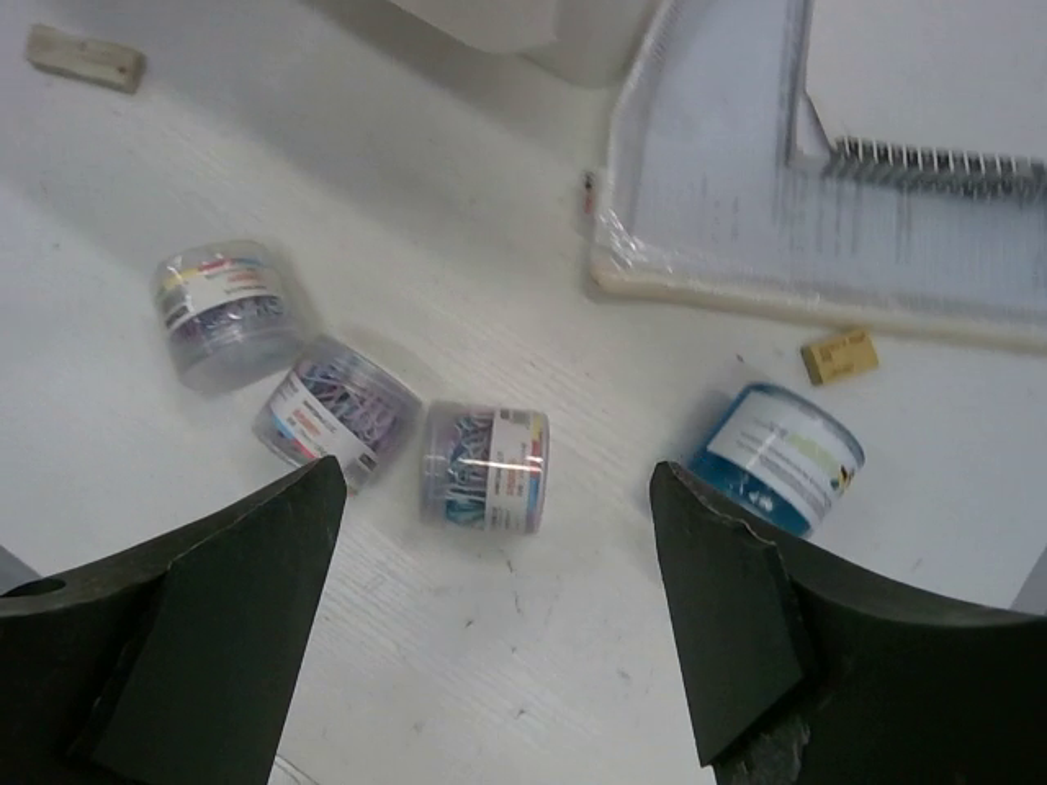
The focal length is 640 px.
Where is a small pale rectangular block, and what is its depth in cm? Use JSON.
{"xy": [103, 64], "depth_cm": 33.0}
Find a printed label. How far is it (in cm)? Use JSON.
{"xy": [782, 445], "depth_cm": 27.5}
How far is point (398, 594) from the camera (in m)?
0.322
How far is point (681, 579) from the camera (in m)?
0.122
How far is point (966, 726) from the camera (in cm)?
4.9
